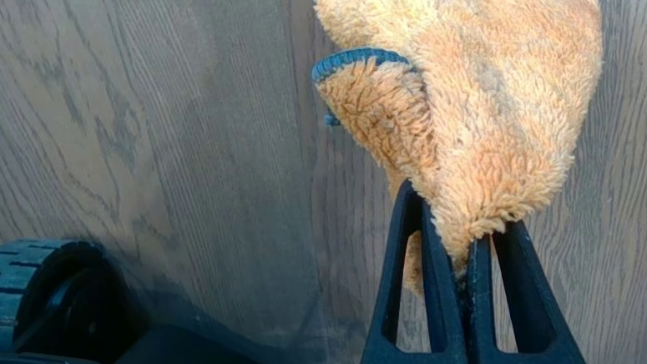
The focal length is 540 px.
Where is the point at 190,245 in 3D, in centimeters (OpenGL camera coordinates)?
(-11.9, -5.9, -51.3)

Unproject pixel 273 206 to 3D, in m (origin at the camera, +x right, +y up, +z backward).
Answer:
(-0.042, -0.022, -0.478)

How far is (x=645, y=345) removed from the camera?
46.7cm

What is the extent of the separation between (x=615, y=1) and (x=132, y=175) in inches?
16.07

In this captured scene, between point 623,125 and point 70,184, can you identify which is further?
point 70,184

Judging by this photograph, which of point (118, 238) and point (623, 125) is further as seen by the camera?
point (118, 238)

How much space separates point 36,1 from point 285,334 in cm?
34.8

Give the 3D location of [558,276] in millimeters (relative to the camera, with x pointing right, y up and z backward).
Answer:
(209, -85, -454)

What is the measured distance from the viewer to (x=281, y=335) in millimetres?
541

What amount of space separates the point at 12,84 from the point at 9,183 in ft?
0.31

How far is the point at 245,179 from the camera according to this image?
1.548ft

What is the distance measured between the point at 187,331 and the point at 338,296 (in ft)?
0.52

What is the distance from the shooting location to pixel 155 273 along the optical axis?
1.757ft

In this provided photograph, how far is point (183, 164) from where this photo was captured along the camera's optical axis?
1.566 ft

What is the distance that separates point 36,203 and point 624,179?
0.51m

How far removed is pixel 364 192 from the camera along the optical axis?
45.6cm

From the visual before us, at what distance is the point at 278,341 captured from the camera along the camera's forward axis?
0.55 metres

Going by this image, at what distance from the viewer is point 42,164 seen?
0.51 meters

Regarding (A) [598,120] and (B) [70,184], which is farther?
(B) [70,184]

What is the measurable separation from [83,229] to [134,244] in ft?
0.16

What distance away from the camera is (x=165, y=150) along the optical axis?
1.559 ft
